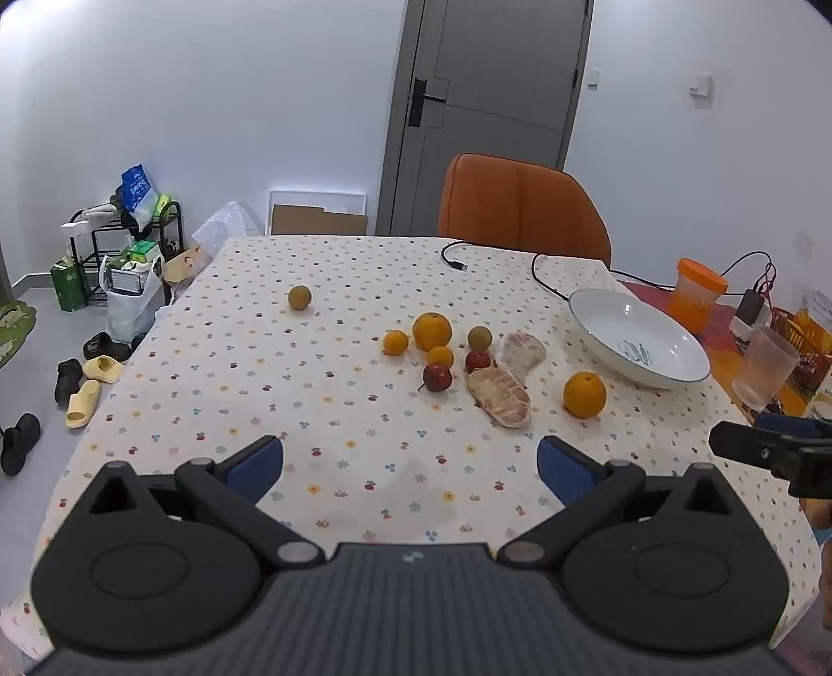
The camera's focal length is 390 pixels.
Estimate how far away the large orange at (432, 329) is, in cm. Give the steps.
True size: about 3.7 cm
Endpoints: (413, 335), (450, 325)
Apparent size = sqrt((450 - 413)^2 + (335 - 325)^2) = 38 px
Depth = focal length * true size / apparent size = 390 * 3.7 / 38 = 38.0 cm
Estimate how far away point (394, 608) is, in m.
0.048
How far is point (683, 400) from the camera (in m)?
0.374
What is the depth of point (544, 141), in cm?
164.0
